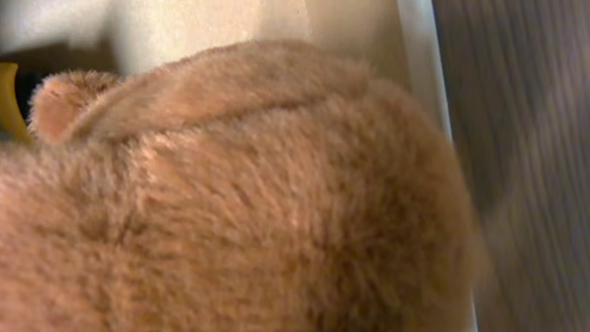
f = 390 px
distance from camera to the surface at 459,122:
20.8 cm
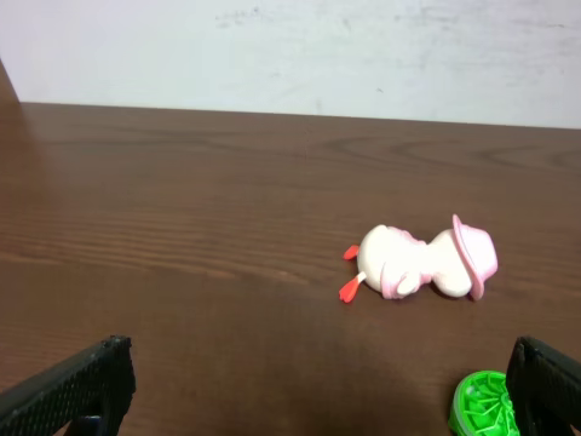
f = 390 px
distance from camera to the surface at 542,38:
47.6 cm
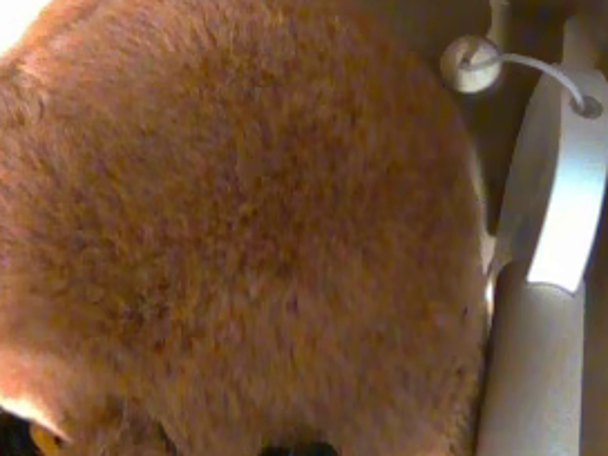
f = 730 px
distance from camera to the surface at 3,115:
8.0 cm
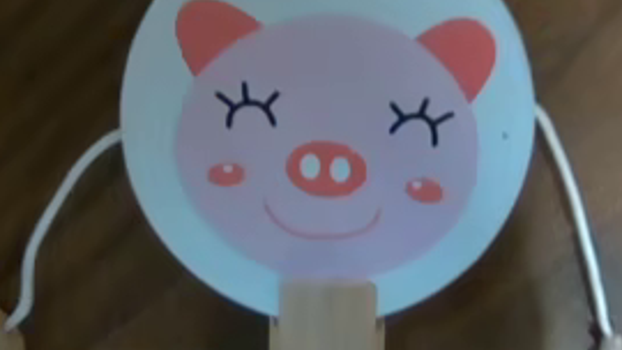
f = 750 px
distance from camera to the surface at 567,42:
9.7 cm
